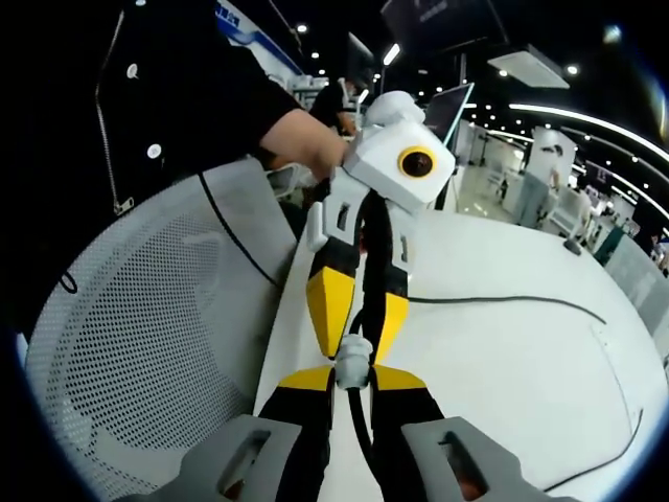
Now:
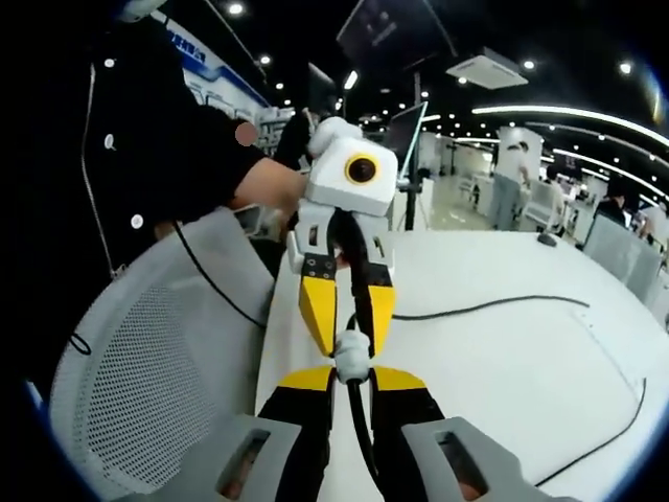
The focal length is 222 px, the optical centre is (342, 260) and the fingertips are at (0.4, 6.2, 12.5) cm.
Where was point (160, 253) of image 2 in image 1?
[174, 197]
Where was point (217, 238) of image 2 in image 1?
[242, 189]
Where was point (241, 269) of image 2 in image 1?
[264, 223]
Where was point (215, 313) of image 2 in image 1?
[231, 265]
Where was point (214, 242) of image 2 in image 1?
[238, 191]
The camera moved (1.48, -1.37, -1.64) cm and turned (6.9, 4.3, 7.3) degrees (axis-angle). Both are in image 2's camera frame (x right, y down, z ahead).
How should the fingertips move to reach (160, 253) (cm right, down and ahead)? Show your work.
Same point in image 1: (174, 197)
Lens distortion: too large to triangulate
Depth ≈ 17.9 cm
Right of the camera ≈ -19.5 cm
Down from the camera ≈ -0.7 cm
From the fingertips = (right, down, depth) - fingertips = (-19.5, -0.7, 17.9) - (0.4, 6.2, 12.5) = (-19.9, -6.9, 5.4) cm
Between the fingers? no
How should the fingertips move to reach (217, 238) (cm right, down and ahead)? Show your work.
Same point in image 1: (242, 189)
Lens distortion: too large to triangulate
Depth ≈ 28.8 cm
Right of the camera ≈ -18.2 cm
Down from the camera ≈ -3.1 cm
From the fingertips = (right, down, depth) - fingertips = (-18.2, -3.1, 28.8) - (0.4, 6.2, 12.5) = (-18.6, -9.3, 16.3) cm
Between the fingers? no
